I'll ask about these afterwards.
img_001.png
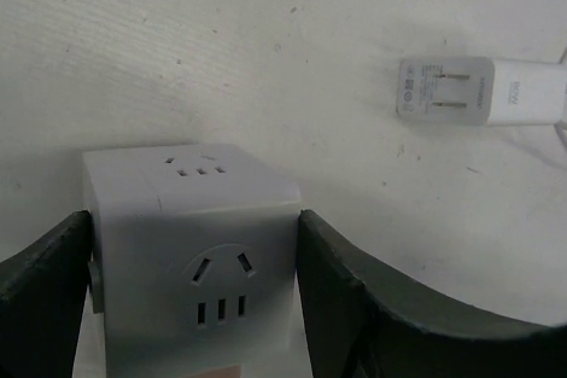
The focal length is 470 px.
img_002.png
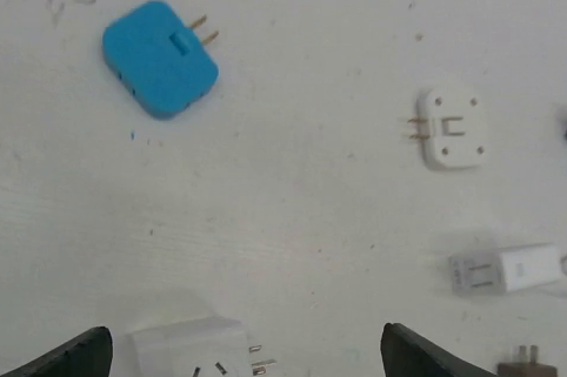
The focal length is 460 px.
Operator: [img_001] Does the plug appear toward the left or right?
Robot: right
